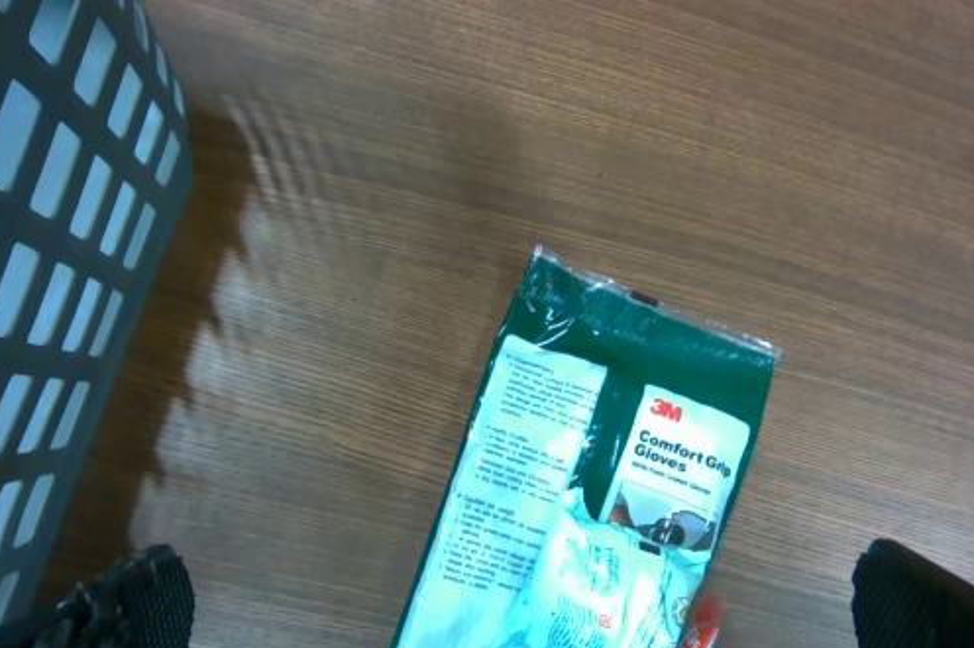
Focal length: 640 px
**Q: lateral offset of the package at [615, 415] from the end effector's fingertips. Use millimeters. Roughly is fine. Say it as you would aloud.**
forty-three millimetres right

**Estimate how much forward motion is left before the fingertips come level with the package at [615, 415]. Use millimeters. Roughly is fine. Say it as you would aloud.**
one hundred eighty-six millimetres

